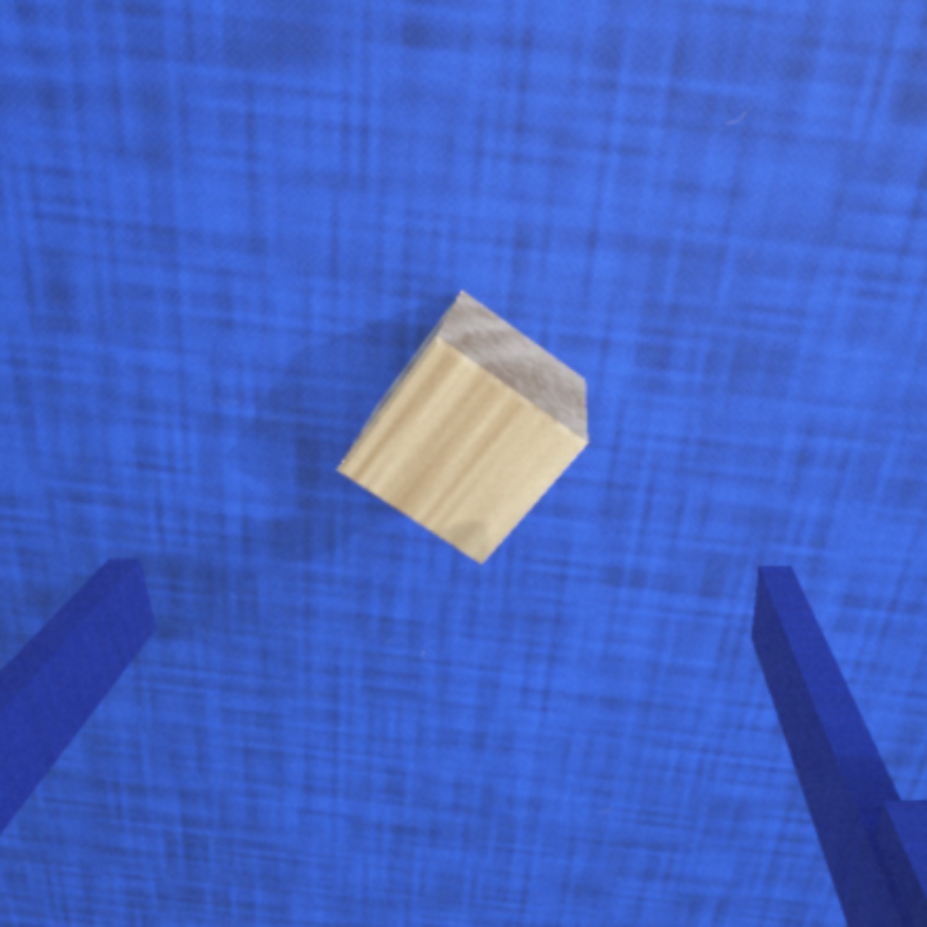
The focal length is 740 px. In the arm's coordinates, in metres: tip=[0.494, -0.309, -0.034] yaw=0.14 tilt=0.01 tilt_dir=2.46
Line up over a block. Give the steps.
Block: pixel (471, 429)
Where the gripper would land: (480, 463)
Offset right in the image ≈ -0.002 m
Offset up in the image ≈ 0.008 m
Image right, in the arm's axes = (cos(yaw), sin(yaw)) = (cos(0.14), sin(0.14)) = (0.990, 0.140)
Image up, in the arm's axes = (-sin(yaw), cos(yaw)) = (-0.140, 0.990)
Move = offset right × image right + offset up × image up = -0.002 × (0.990, 0.140) + 0.008 × (-0.140, 0.990) = (-0.003, 0.008) m
Goal = tip + move = (0.494, -0.309) + (-0.003, 0.008) = (0.491, -0.301) m
Distance to move = √((-0.003)² + 0.008²) = 0.009 m
Lined up to begin with (within 0.02 m)? 0.009 < 0.02, so yes
